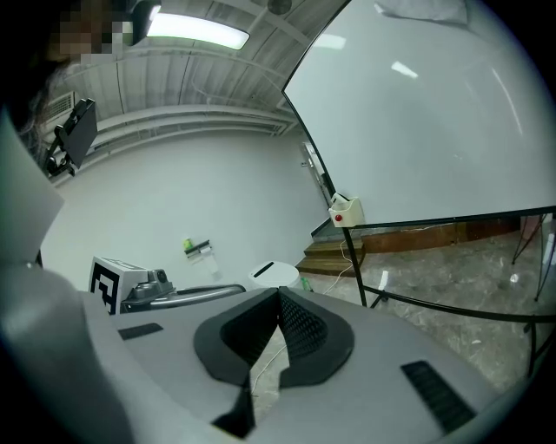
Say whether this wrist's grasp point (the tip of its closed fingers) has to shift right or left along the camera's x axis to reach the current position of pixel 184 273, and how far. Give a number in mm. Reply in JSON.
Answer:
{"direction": "left", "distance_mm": 988}

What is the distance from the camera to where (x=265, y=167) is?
2.118 meters

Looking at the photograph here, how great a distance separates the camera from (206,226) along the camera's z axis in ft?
4.610

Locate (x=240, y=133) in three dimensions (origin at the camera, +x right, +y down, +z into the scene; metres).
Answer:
(-0.652, -1.502, 1.935)

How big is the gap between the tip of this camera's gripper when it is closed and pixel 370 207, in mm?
593

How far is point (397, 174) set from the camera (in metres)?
0.361

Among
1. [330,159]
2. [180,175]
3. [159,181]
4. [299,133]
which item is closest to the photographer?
[330,159]

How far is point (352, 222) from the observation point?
524 millimetres

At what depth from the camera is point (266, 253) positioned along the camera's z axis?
181.2cm

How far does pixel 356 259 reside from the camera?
0.717 m

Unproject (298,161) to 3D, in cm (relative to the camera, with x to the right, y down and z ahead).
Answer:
(43.4, -133.5, 271.7)

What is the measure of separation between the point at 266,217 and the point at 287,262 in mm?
788

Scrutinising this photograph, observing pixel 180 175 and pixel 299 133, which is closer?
pixel 180 175

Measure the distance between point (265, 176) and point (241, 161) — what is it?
453 millimetres

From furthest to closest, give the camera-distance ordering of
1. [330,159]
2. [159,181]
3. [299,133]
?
[299,133] → [159,181] → [330,159]

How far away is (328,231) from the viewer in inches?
94.87

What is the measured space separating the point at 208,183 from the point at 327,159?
1460 millimetres

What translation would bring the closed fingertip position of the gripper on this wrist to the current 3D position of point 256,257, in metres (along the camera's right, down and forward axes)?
(-0.287, 0.416, 1.606)

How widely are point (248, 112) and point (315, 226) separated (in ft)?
7.634

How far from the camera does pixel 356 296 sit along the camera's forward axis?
3.595 feet

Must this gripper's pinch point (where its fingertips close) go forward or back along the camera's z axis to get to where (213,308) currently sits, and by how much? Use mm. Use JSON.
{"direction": "back", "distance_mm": 38}

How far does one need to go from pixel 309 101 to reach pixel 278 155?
78.74 inches

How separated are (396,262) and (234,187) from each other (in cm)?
224.8

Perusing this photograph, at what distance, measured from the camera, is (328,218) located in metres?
2.995

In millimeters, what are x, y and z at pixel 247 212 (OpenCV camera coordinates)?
(-430, -140, 1760)

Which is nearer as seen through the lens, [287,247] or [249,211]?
[249,211]

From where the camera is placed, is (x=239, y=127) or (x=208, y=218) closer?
(x=208, y=218)
